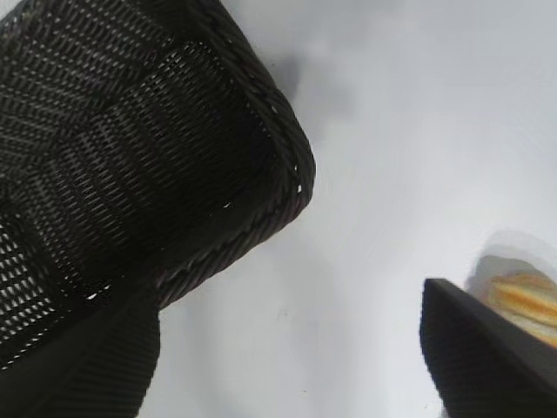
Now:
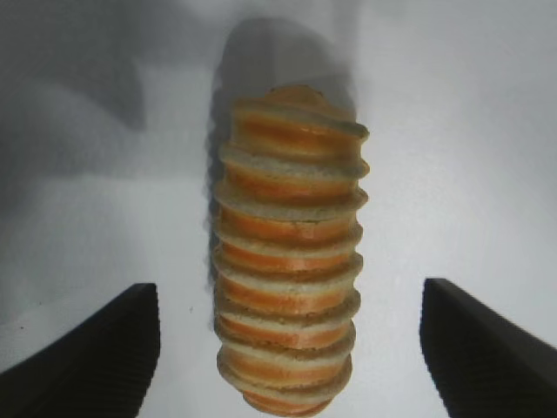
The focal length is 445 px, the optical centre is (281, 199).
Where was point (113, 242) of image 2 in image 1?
[391, 348]
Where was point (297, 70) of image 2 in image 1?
[524, 270]
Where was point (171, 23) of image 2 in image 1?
[454, 234]
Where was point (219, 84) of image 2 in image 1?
[475, 269]
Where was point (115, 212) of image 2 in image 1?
[397, 330]
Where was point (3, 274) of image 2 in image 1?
[322, 353]
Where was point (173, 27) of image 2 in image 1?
[455, 236]
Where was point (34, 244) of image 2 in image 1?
[345, 339]
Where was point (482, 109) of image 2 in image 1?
out of view
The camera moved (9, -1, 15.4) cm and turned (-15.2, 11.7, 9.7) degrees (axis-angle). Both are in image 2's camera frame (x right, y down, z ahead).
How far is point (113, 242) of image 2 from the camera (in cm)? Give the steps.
Match in image 1: (391, 348)
Lens distortion: small
Without the rotation = (391, 348) rotated by (15.2, -11.7, -9.7) degrees = (307, 211)
Shift in x = 307 − 113 = 194 px
Pixels from centre = 307 − 281 = 26 px
Depth = (focal length × move right − pixels from centre × move ahead) / shift = (445 × 9 − 26 × 15.4) / 194 = (4005 − 400.4) / 194 = 3604.6 / 194 = 18.6 cm
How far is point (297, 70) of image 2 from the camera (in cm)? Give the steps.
Match in image 1: (524, 270)
Lens distortion: small
Without the rotation = (524, 270) rotated by (15.2, -11.7, -9.7) degrees = (415, 119)
Shift in x = 415 − 297 = 118 px
Pixels from centre = 415 − 281 = 134 px
Depth = (focal length × move right − pixels from centre × move ahead) / shift = (445 × 9 − 134 × 15.4) / 118 = (4005 − 2063.6) / 118 = 1941.4 / 118 = 16.5 cm
